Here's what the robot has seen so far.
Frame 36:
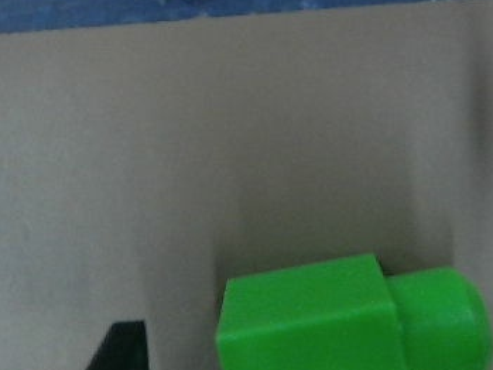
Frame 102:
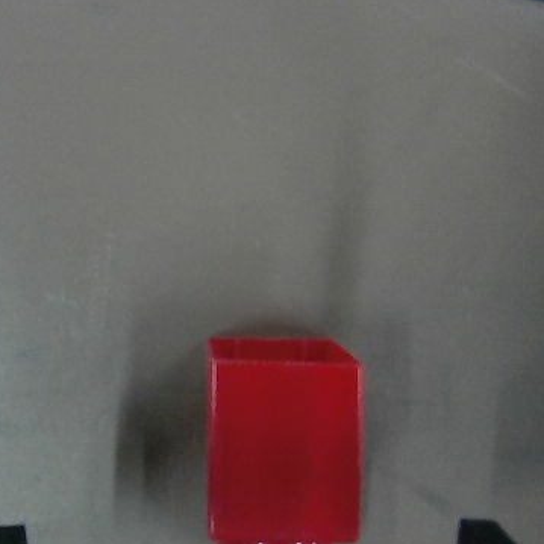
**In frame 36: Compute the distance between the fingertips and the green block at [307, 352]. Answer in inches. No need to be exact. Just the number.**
1

